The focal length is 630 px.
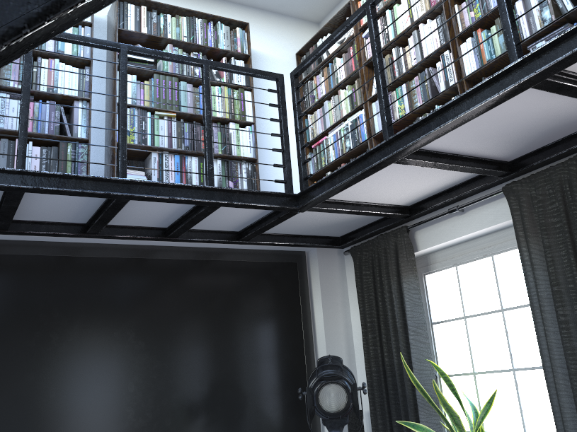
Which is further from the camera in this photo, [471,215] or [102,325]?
[102,325]

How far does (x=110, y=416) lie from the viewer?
4007 mm

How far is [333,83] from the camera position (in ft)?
15.9

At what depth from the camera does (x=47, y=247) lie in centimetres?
408

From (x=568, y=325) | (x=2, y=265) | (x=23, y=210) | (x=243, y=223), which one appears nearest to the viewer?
(x=568, y=325)

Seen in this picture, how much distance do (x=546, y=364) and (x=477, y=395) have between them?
2.56 feet

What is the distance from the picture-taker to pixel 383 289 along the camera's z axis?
4.44 metres

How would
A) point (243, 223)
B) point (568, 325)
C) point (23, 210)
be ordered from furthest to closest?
point (243, 223) → point (23, 210) → point (568, 325)

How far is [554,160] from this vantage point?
3317 millimetres

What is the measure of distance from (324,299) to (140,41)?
7.74 feet

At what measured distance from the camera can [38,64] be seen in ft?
13.0

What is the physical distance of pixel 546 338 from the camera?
10.4 ft

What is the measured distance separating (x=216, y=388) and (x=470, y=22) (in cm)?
289

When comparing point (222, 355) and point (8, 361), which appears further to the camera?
point (222, 355)

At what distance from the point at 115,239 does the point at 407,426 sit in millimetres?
2187

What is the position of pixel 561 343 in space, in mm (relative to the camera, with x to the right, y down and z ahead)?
(1360, 632, 3158)

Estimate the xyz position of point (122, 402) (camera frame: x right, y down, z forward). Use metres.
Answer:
(-1.05, 1.18, 4.06)

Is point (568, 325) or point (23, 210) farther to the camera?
point (23, 210)

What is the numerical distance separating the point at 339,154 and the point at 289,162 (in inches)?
34.5

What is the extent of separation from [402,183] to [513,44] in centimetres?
142

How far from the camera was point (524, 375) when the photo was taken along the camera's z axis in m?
3.64

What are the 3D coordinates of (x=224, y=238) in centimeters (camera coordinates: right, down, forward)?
(-46, 16, 452)

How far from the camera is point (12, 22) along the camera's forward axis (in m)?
0.45
